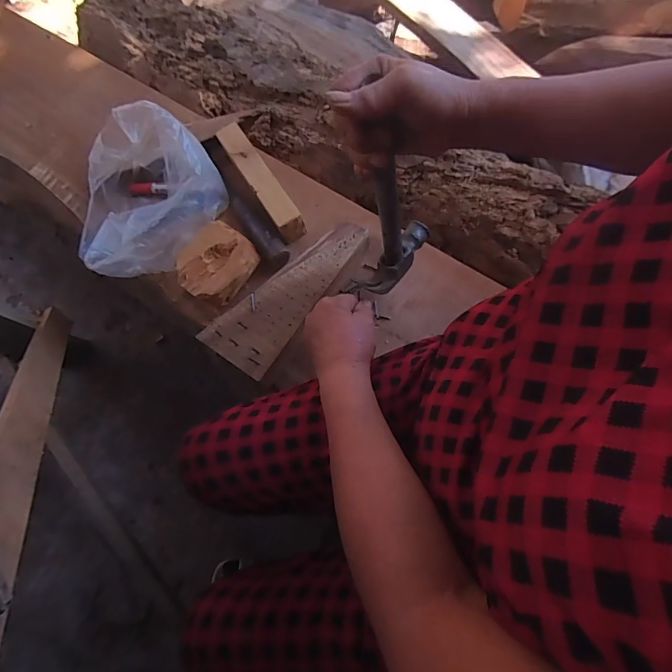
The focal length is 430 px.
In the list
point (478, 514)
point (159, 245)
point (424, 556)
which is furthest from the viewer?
point (159, 245)

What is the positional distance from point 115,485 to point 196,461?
1.775 ft

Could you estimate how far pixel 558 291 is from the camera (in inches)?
8.65

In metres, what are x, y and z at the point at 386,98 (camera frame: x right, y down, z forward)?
(0.036, -0.167, 0.303)

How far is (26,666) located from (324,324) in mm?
881

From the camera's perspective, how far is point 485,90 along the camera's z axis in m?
0.317

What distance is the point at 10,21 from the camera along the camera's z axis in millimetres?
865

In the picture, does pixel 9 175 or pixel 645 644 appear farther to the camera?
pixel 9 175

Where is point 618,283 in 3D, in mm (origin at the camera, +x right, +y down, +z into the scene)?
(130, -24, 198)

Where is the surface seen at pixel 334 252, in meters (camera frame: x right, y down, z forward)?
(-0.002, -0.107, 0.553)

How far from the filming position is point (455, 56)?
81.1 centimetres

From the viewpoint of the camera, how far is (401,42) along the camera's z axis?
1.103 metres

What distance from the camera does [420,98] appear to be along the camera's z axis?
0.309 metres

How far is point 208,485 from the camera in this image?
409mm

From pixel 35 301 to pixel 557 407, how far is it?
1.075 m

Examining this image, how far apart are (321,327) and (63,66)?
806 millimetres

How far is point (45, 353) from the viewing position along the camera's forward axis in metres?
0.644

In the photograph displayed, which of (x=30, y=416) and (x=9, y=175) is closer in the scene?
(x=30, y=416)

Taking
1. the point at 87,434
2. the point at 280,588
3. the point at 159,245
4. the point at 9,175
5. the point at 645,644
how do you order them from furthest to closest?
the point at 87,434
the point at 9,175
the point at 159,245
the point at 280,588
the point at 645,644

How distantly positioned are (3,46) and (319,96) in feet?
2.220

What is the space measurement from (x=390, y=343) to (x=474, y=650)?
39.1cm

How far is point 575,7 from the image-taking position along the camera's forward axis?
33.59 inches

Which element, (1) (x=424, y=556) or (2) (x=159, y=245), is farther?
(2) (x=159, y=245)
